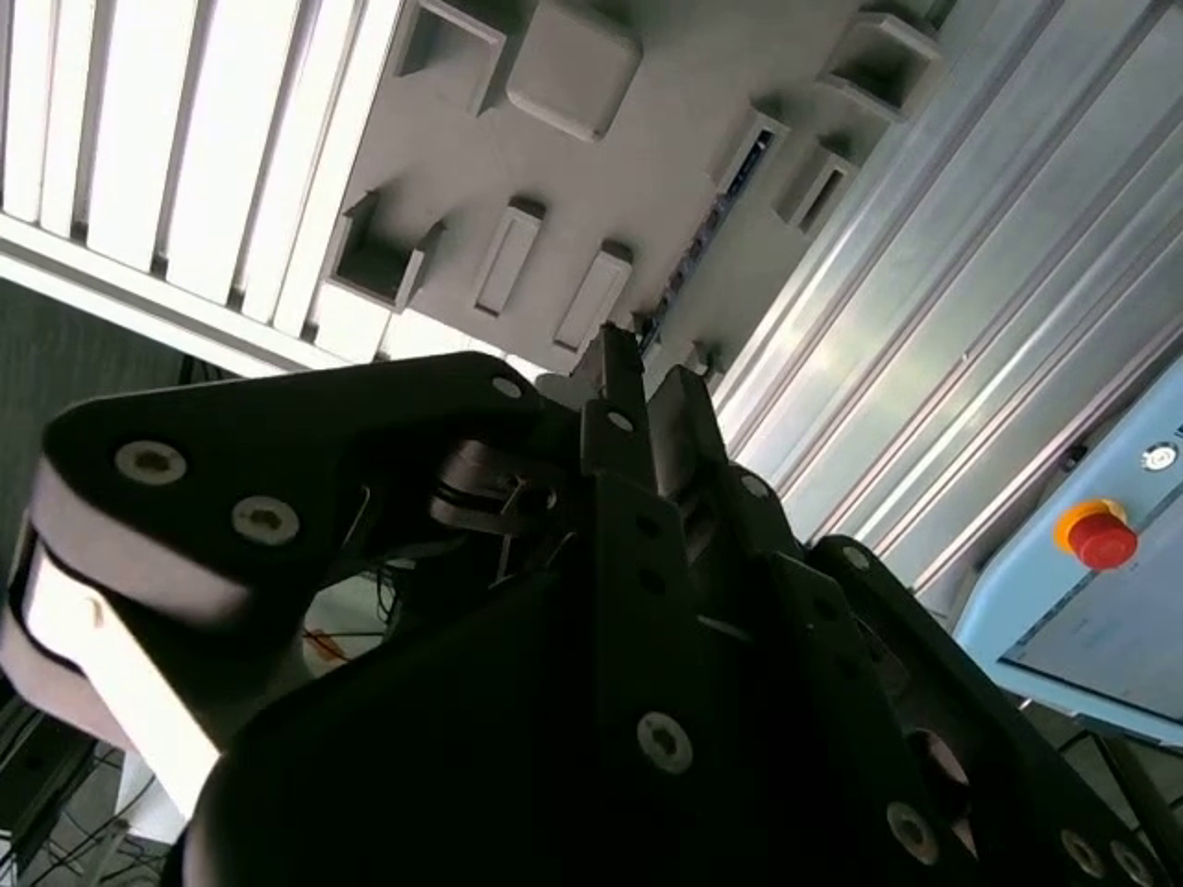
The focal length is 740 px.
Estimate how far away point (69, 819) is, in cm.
206.1
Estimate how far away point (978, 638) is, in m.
0.434
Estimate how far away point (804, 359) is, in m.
0.385
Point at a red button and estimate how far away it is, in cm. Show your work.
Pixel: (1102, 540)
Endpoints: (1081, 520), (1124, 563)
Span in pixels = sqrt((1124 - 1081)^2 + (563 - 520)^2) = 61 px
True span ≈ 3.0 cm
Depth = focal length * true span / span in pixels = 740 * 3.0 / 61 = 36.4 cm
